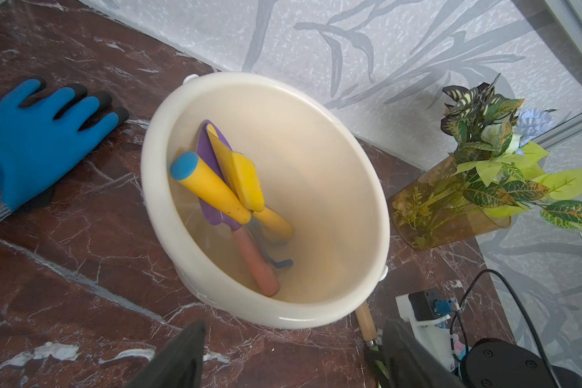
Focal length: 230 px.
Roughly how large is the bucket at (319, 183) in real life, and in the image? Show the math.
Actual span ≈ 20.4 cm
Edges: (193, 75), (332, 321)
Apparent span = √((332 - 193)² + (321 - 75)²) = 283 px
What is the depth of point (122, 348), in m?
0.231
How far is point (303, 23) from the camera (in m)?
0.443
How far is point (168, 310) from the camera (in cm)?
26.1
